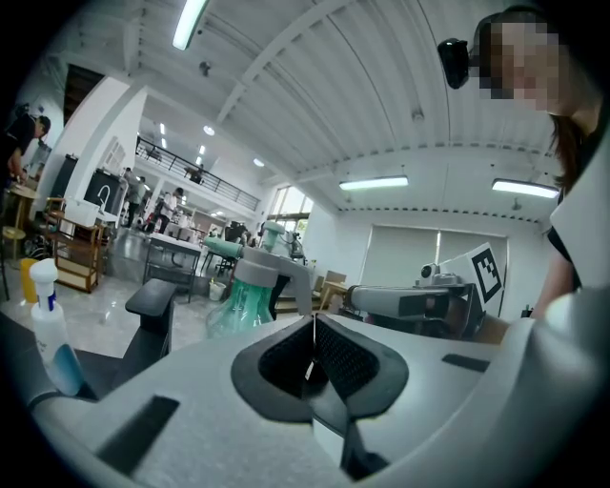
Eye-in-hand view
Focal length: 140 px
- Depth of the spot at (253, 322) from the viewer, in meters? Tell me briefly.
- Somewhere near 0.20 m.
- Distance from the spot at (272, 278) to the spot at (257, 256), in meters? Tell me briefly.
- Best guess: 0.04 m.
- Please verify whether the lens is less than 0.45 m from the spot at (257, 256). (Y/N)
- Y
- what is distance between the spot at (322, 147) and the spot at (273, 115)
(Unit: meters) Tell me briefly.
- Somewhere around 0.93 m.
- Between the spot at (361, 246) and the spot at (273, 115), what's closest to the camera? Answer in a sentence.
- The spot at (273, 115) is closer.
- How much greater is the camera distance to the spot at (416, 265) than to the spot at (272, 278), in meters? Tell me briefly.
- About 2.72 m further away.
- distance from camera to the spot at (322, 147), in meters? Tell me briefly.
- 2.15 m from the camera.
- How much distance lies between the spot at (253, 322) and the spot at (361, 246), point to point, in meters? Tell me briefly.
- About 3.95 m apart.
